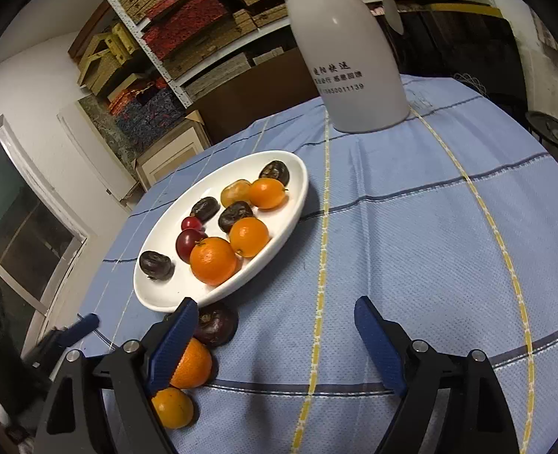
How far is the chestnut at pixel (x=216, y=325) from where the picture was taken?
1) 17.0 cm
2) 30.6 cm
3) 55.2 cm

1) 17.0 cm

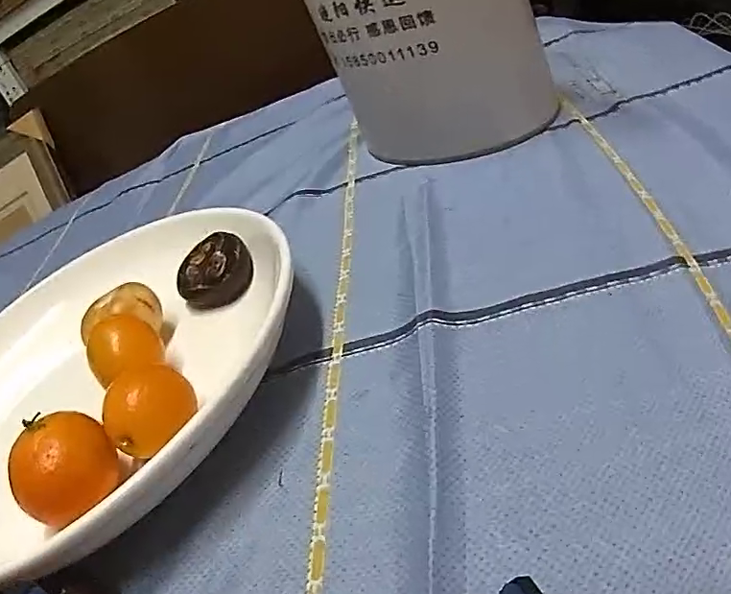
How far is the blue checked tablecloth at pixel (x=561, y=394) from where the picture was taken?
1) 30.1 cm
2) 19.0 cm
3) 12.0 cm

2) 19.0 cm

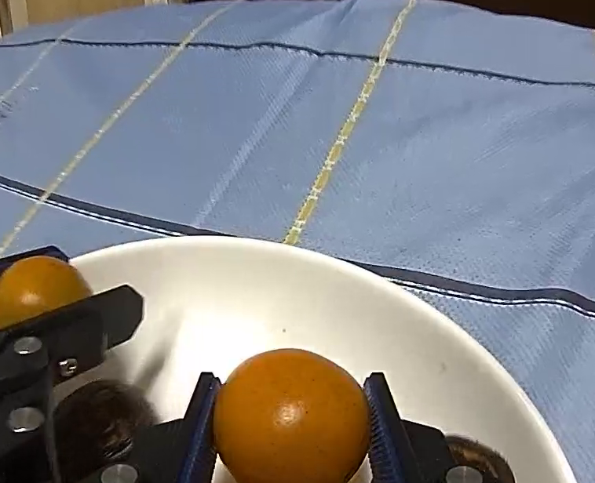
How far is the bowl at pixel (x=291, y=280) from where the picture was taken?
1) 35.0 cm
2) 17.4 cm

2) 17.4 cm

